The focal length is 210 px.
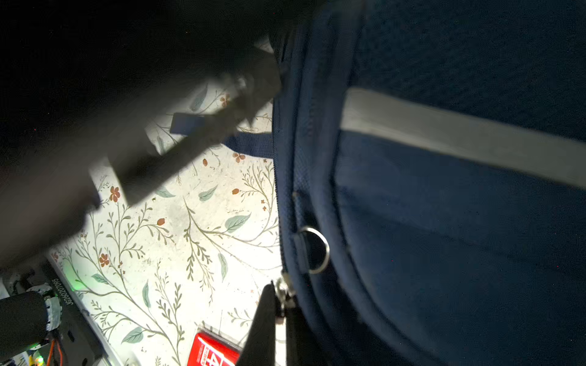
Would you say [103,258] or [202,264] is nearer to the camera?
[202,264]

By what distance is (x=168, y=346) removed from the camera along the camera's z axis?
0.722 feet

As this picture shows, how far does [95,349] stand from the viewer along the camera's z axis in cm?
24.2

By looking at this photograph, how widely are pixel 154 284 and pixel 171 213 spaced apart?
0.08 meters

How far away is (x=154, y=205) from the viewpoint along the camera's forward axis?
0.24 meters

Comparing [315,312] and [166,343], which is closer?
[315,312]

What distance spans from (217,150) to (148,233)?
0.12 m

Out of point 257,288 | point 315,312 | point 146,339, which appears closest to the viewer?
point 315,312

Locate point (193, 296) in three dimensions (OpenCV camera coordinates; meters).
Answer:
(-0.095, 0.118, 0.218)

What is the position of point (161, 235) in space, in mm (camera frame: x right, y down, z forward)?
(-139, 61, 236)

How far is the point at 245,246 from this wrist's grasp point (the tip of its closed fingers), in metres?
0.12

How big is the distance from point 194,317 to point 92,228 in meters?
0.18

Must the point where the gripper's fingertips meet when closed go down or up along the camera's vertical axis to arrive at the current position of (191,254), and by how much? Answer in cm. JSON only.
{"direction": "down", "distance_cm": 2.7}

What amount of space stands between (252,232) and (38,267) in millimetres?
315

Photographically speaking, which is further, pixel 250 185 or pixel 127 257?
pixel 127 257

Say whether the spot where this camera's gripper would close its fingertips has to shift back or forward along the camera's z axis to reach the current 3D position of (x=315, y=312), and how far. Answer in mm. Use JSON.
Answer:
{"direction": "back", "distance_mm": 20}

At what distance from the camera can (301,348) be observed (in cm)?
6.0

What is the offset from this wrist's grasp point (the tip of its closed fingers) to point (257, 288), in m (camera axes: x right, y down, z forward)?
(-0.024, 0.050, 0.106)

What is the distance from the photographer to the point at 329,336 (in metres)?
0.07

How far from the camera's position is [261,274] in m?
0.20

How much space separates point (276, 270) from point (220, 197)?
9.1 centimetres

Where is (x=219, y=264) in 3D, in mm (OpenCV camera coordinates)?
(-65, 84, 213)

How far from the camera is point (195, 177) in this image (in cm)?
23.1

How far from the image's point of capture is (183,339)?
21.6 centimetres

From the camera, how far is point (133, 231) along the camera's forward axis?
24.7 cm

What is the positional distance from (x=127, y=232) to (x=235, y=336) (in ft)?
0.56

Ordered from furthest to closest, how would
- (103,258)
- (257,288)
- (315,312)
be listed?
(103,258)
(257,288)
(315,312)
